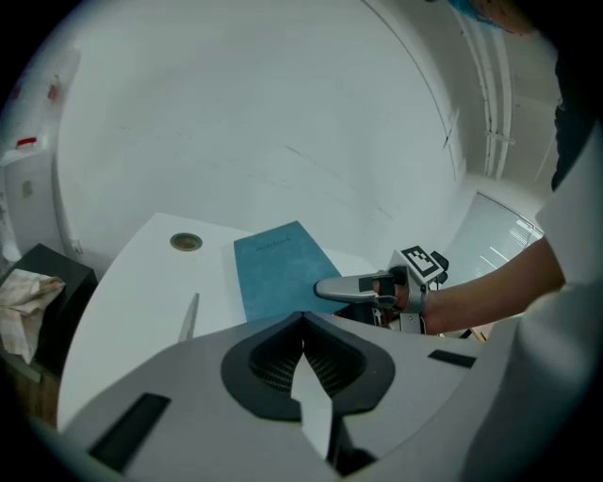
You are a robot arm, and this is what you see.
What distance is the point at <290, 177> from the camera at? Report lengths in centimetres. 58.7 centimetres.
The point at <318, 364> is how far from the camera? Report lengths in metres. 0.079 metres.
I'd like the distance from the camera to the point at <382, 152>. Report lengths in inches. 26.9 inches.
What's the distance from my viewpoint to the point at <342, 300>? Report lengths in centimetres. 17.1 centimetres.
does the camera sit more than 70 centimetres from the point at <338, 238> Yes.
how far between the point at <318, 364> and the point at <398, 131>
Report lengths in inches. 44.0 inches.
